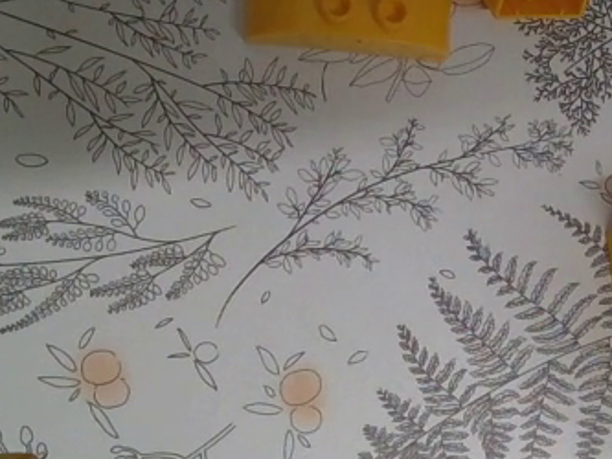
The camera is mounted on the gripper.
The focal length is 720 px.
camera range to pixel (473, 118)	22.9 cm.
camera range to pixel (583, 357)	23.6 cm.
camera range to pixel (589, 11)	23.5 cm.
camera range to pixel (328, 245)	22.2 cm.
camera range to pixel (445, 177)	22.8 cm.
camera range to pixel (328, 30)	20.2 cm.
